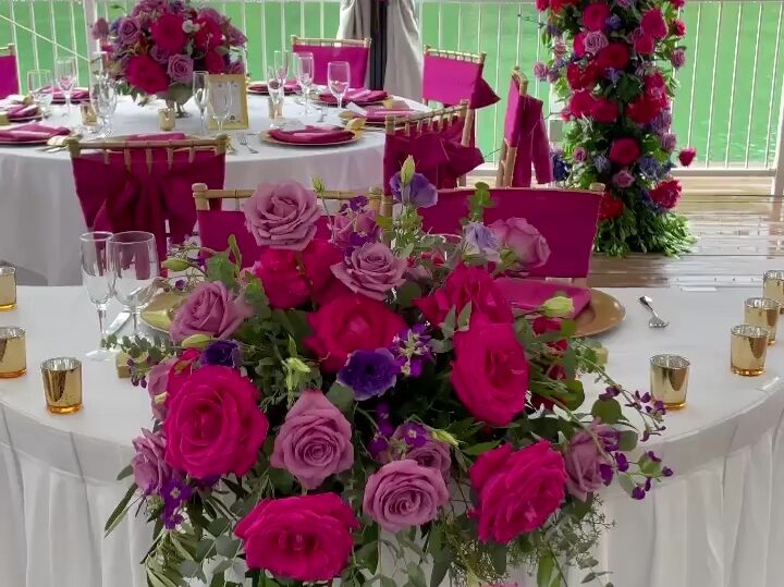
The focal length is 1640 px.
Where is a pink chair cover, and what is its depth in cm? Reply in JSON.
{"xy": [537, 211], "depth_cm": 320.6}
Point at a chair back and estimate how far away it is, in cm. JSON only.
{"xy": [234, 218], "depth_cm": 305.9}
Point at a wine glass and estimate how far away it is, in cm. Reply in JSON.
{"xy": [97, 281], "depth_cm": 262.7}
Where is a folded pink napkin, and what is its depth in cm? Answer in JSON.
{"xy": [541, 293], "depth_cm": 290.6}
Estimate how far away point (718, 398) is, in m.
2.518
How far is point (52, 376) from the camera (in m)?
2.442
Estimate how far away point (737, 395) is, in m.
2.526
